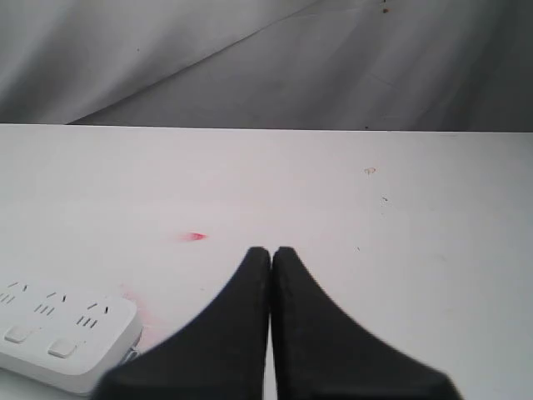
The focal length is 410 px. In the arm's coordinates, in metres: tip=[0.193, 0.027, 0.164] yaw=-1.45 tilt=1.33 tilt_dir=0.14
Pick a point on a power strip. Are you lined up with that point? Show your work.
Power strip: at (65, 333)
Going straight down, the gripper lands: below the picture
Gap right in the picture ≈ -0.154 m
Gap up in the picture ≈ 0.107 m
Picture right, in the arm's axes = (cos(yaw), sin(yaw)) = (cos(-1.45), sin(-1.45)) = (0.121, -0.993)
Picture up, in the arm's axes = (-sin(yaw), cos(yaw)) = (0.993, 0.121)
Move = gap right · picture right + gap up · picture up = -0.154 · (0.121, -0.993) + 0.107 · (0.993, 0.121) = (0.088, 0.166) m
New position = tip + move = (0.193, 0.027) + (0.088, 0.166) = (0.281, 0.193) m
Length of the move = √(0.088² + 0.166²) = 0.188 m
Lined up (within 0.02 m)? 0.188 ≥ 0.02, so no
